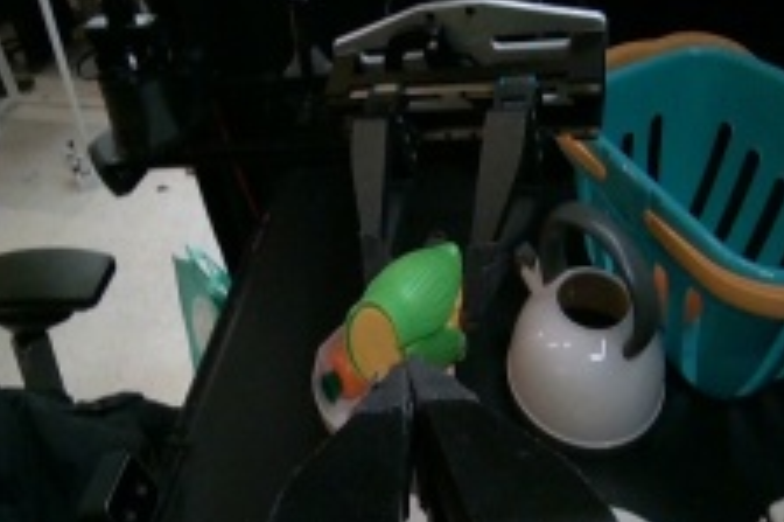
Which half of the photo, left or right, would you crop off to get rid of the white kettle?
right
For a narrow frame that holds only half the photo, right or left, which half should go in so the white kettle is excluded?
left
